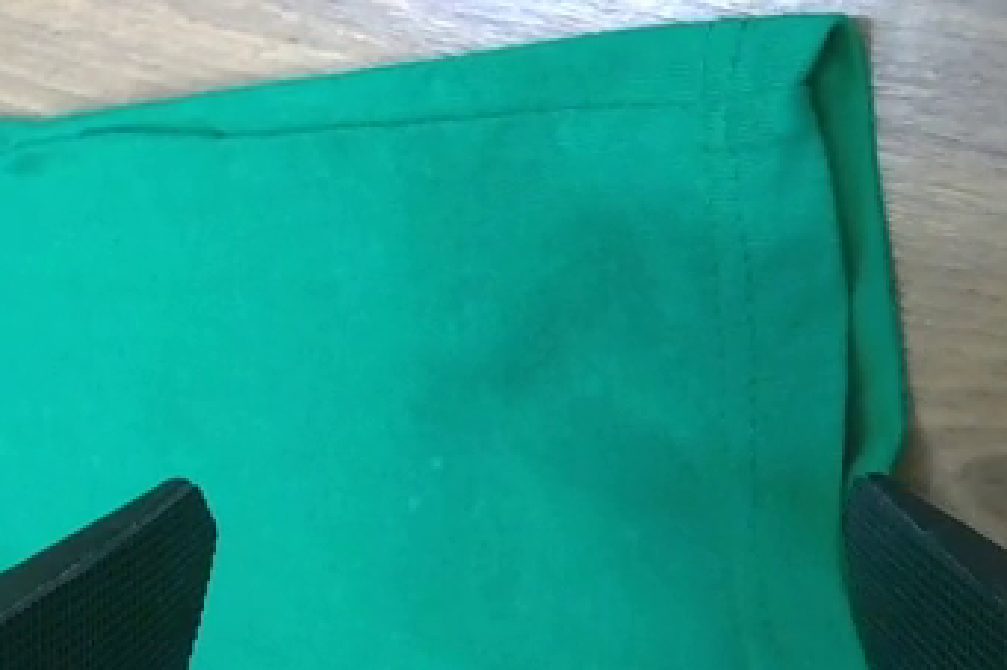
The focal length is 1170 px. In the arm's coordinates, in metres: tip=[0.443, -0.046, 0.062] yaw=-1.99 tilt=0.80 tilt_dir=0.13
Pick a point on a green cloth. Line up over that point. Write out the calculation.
Green cloth: pixel (509, 343)
Spot straight below the gripper: (651, 428)
Gap right in the picture ≈ -0.025 m
Gap up in the picture ≈ 0.011 m
Picture right, in the arm's axes = (cos(yaw), sin(yaw)) = (cos(-1.99), sin(-1.99)) = (-0.407, -0.913)
Picture up, in the arm's axes = (-sin(yaw), cos(yaw)) = (0.913, -0.407)
Move = gap right × picture right + gap up × picture up = -0.025 × (-0.407, -0.913) + 0.011 × (0.913, -0.407) = (0.020, 0.018) m
Goal = tip + move = (0.443, -0.046) + (0.020, 0.018) = (0.463, -0.028) m
Length of the move = √(0.020² + 0.018²) = 0.027 m
Lined up before the move (within 0.02 m)? 0.027 ≥ 0.02, so no
